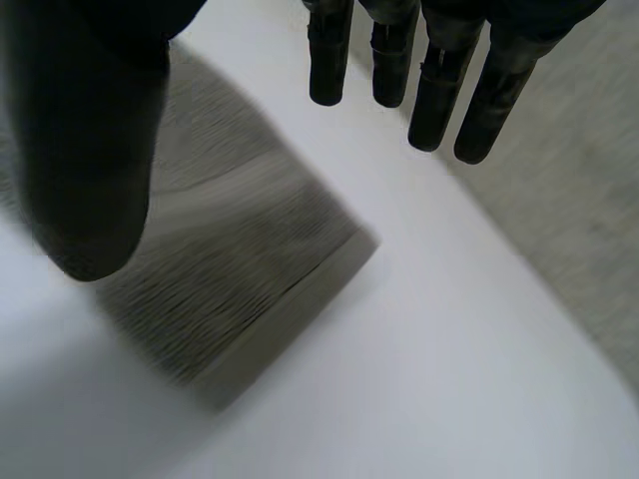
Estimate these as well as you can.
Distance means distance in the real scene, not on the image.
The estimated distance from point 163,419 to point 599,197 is 59.5 centimeters.
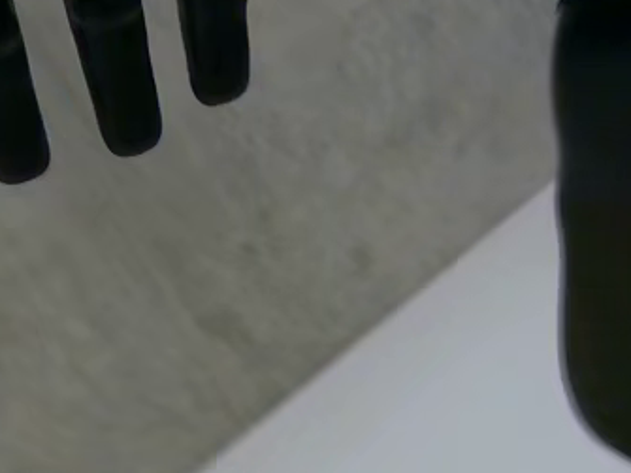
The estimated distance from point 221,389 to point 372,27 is 44.3 centimeters.
